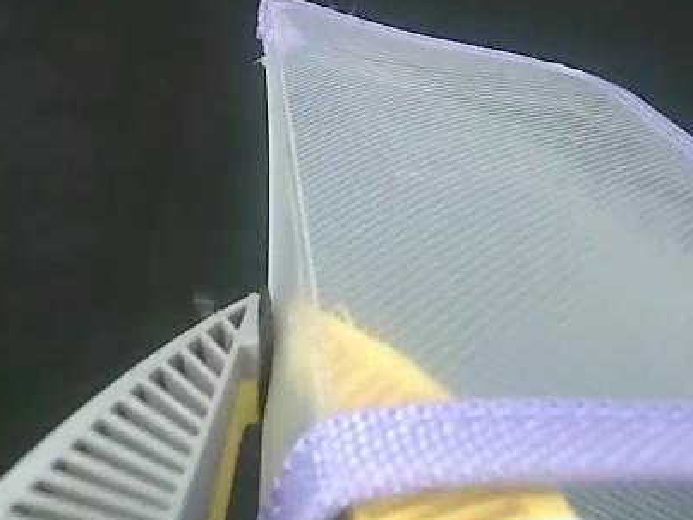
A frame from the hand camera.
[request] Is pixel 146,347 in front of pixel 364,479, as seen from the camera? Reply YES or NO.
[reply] NO
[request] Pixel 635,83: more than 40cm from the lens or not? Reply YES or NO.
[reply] NO
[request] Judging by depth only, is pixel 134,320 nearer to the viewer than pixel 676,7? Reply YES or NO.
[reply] YES
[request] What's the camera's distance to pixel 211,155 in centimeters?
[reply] ~27.4cm
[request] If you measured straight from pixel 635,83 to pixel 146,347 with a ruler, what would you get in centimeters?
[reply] ~20.1cm
